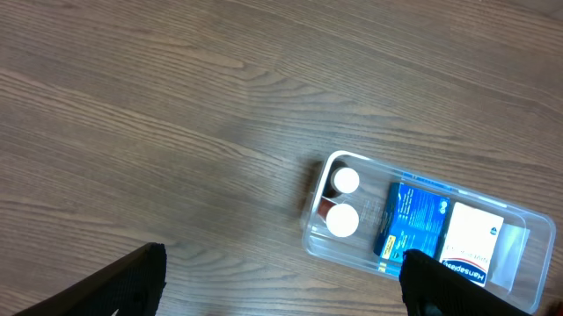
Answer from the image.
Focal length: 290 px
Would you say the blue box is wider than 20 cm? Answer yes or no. no
